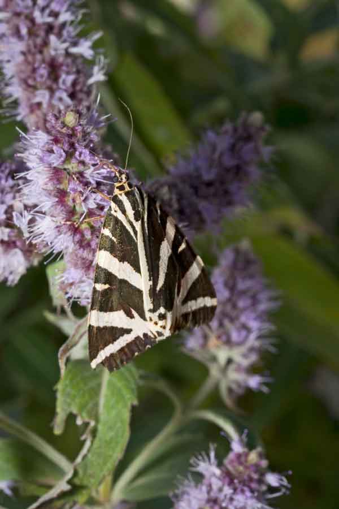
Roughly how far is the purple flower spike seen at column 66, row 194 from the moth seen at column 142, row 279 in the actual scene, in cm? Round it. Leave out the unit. 2
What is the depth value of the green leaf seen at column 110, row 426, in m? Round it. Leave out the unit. 0.16
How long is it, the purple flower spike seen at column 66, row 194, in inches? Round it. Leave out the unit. 1
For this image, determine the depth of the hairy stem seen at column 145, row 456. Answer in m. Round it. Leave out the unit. 0.17
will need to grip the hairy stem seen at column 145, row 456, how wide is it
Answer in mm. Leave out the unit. 2
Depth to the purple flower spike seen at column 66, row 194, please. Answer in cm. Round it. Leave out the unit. 14
